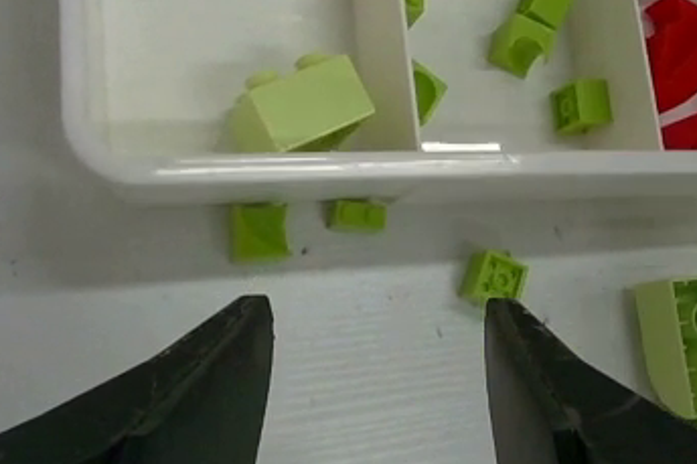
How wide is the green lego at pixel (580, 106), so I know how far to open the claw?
2.0 cm

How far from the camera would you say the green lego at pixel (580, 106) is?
27.3 cm

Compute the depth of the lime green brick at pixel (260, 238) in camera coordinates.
23.0 cm

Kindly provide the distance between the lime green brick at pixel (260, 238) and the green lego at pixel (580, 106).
11.9 cm

